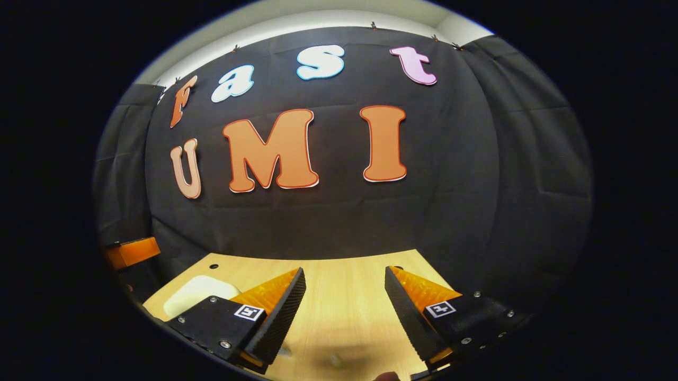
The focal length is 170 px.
**Question:** What is the depth value of the small square black-and-white marker at (249, 312)? (in cm)
**Answer:** 6.2 cm.

**Question:** What is the depth value of point (393, 122)? (in cm)
**Answer:** 53.4 cm.

**Question:** What is the depth value of point (463, 207)? (in cm)
**Answer:** 58.9 cm.

